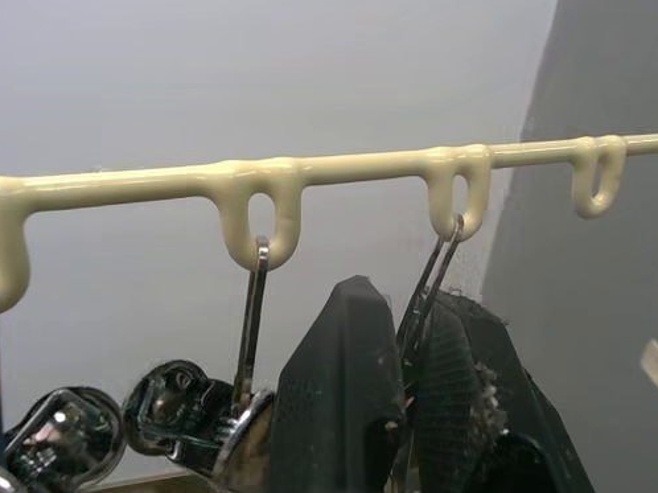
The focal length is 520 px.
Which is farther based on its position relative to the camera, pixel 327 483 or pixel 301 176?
pixel 301 176

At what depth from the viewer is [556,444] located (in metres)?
0.063

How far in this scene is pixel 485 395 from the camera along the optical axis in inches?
2.58

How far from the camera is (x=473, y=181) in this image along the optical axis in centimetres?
11.8

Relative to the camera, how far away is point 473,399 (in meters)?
0.066

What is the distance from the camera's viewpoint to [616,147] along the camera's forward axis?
140 millimetres

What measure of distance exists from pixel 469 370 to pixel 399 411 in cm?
1.3

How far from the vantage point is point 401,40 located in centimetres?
57.8

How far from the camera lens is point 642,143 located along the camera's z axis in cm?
14.6

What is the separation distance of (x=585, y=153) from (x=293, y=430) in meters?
0.108

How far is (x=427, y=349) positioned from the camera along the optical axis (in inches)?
3.31

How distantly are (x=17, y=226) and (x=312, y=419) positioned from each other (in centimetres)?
6.5

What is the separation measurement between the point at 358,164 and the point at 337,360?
52 millimetres

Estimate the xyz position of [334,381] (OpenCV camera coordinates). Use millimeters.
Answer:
(1, 18, 67)

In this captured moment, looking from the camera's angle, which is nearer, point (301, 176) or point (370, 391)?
point (370, 391)

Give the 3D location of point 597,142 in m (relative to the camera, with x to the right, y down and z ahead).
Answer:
(0.071, -0.028, 0.134)

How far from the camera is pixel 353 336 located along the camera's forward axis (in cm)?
7.5

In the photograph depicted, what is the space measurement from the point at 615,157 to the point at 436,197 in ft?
0.211

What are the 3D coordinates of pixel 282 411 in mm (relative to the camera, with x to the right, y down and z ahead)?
(-6, 22, 67)
